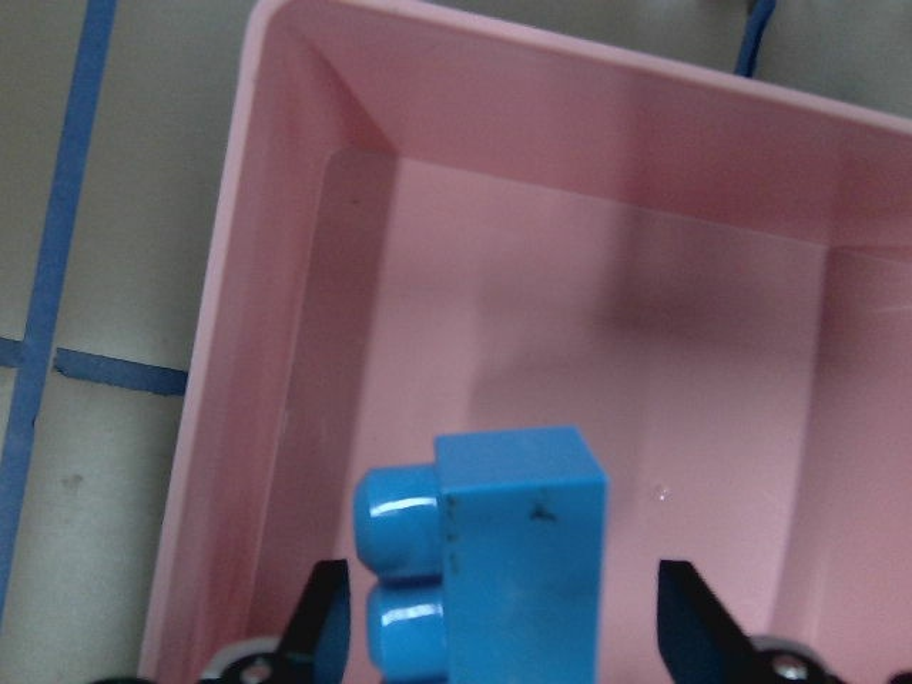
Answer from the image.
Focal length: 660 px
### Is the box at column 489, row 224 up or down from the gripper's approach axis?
up

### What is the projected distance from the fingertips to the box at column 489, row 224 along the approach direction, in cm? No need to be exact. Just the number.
11

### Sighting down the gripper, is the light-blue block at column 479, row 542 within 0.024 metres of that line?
yes

